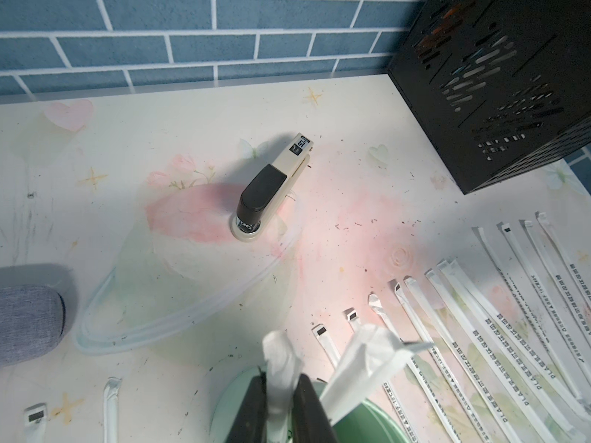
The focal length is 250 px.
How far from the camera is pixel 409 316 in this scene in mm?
302

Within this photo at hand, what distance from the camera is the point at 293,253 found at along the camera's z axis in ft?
0.97

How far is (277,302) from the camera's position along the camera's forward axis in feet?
0.88

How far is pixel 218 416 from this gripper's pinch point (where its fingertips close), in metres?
0.18

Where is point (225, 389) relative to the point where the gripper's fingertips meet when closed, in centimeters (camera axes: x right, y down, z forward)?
(-6.1, 9.3, 13.1)

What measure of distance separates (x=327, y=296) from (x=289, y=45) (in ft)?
1.15

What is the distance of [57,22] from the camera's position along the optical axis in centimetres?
26.5

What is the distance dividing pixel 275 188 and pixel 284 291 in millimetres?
107

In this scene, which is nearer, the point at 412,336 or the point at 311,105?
the point at 412,336

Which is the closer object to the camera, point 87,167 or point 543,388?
point 87,167

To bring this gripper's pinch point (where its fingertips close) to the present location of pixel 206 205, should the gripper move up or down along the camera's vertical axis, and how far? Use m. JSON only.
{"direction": "up", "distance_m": 0.073}

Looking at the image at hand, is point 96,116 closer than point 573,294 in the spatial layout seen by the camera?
Yes

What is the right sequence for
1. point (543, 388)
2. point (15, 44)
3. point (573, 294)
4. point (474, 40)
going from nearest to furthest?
point (15, 44), point (543, 388), point (474, 40), point (573, 294)

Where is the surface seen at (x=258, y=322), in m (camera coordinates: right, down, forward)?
(-0.040, 0.100, 0.254)

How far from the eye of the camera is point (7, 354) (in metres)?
0.17

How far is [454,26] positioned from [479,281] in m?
0.33

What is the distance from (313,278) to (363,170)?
0.18m

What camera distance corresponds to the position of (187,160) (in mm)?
308

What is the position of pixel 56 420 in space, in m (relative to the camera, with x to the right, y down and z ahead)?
(-0.198, 0.154, 0.182)

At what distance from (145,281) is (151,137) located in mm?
172

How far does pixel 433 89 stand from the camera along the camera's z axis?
0.42m

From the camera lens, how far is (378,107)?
438mm

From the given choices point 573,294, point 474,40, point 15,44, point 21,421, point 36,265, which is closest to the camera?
point 21,421

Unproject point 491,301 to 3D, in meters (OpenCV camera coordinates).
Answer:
(0.261, 0.102, 0.345)

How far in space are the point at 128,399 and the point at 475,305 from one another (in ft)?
1.33

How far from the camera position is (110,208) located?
0.855ft

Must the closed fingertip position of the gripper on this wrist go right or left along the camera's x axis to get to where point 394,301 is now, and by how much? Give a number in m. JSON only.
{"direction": "right", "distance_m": 0.126}
